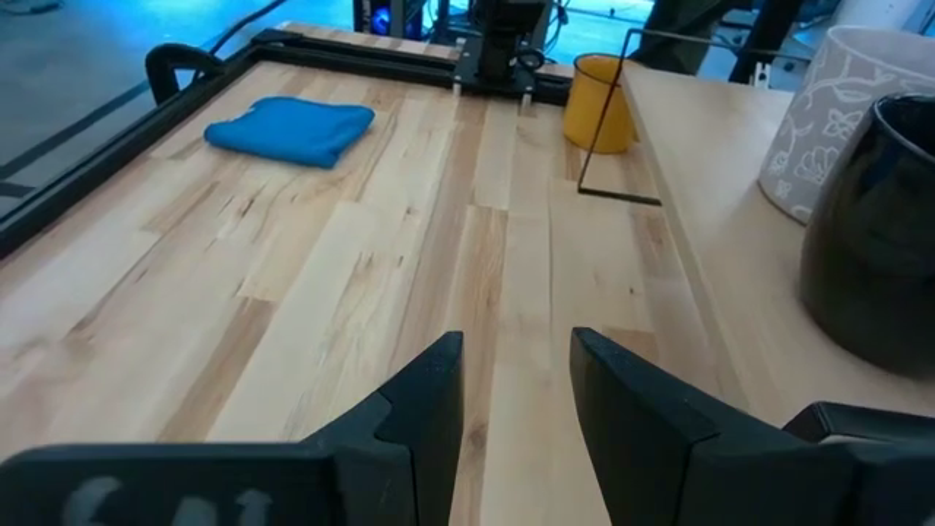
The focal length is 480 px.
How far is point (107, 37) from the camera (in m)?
2.714
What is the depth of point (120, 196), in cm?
45.1
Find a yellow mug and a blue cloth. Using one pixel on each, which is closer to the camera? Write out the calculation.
Yellow mug: at (595, 65), depth ≈ 61.5 cm
Blue cloth: at (294, 130), depth ≈ 55.5 cm
Depths: 55.5 < 61.5
Answer: blue cloth
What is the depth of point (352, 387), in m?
0.334
